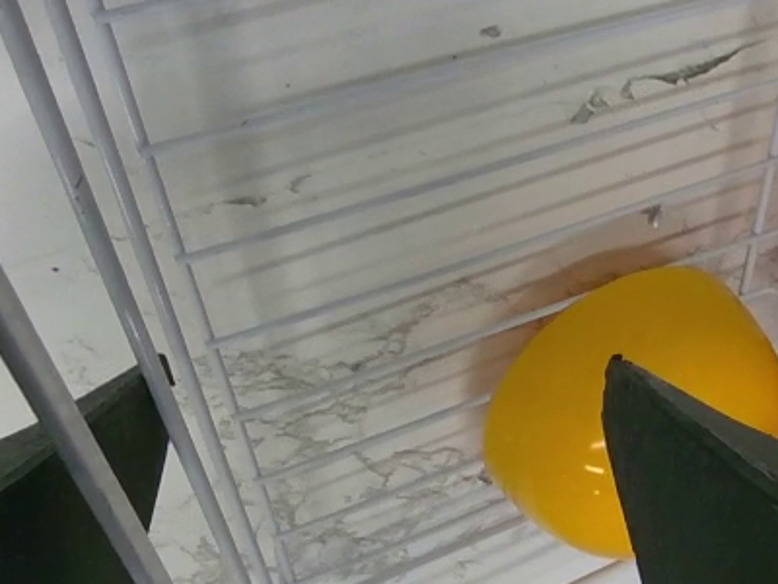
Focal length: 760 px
> Keeping the gripper still, would the yellow bowl at x=677, y=322 need to go left to be in line with it?
Options: No | Yes
Yes
> Would a 0.032 m advance of the gripper push its fingertips past the spot where they're even with the yellow bowl at x=677, y=322?
Options: No | Yes
No
